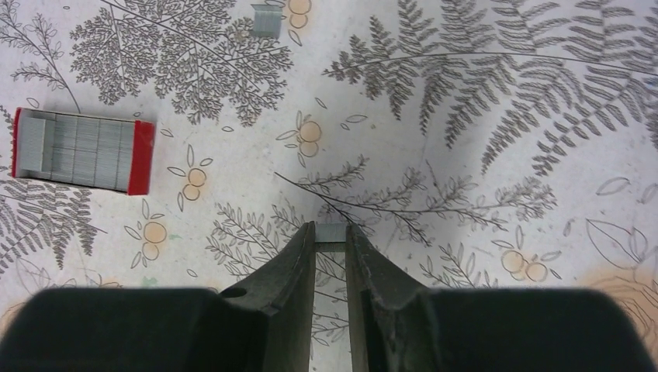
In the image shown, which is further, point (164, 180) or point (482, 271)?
point (164, 180)

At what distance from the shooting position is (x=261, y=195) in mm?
161

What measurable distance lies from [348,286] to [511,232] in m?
0.073

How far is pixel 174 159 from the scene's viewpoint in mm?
167

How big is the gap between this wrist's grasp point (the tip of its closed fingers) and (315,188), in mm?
21

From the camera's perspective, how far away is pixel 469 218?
145mm

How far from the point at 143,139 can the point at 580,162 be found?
0.642 ft

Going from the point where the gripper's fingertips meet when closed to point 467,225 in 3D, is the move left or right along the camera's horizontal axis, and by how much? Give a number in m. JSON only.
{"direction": "right", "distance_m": 0.060}

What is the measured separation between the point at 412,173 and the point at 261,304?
0.103 metres

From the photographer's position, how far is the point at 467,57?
144 mm

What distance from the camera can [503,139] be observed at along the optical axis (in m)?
0.142

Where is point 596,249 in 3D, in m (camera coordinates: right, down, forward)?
(0.109, 0.025, 0.137)

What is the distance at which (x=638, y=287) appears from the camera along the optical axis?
135mm

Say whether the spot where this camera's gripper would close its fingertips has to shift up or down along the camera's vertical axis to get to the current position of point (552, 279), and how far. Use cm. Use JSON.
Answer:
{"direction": "down", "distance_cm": 2.0}

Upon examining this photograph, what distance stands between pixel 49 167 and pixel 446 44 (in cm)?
20.2

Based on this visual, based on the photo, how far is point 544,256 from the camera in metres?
0.141

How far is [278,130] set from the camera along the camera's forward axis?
158 mm

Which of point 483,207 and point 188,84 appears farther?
point 188,84

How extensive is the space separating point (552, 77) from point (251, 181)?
14.0 cm

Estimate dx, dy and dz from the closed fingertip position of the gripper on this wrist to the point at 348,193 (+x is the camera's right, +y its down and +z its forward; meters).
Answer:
(0.008, -0.017, 0.004)

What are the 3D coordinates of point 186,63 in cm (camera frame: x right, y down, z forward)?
(-7.2, -6.2, 16.5)

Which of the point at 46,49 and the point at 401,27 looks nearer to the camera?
the point at 401,27

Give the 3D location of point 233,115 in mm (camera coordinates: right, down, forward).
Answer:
(-48, -36, 162)

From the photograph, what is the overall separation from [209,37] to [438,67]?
110mm

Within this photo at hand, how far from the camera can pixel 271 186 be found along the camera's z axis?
16.0cm
